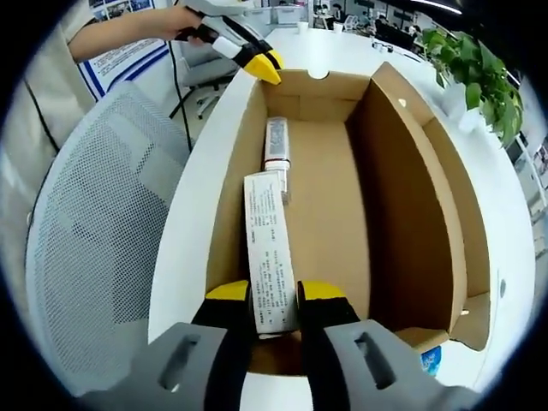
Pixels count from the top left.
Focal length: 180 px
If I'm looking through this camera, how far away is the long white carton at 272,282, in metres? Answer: roughly 0.10 metres
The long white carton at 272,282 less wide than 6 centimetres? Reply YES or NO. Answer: YES
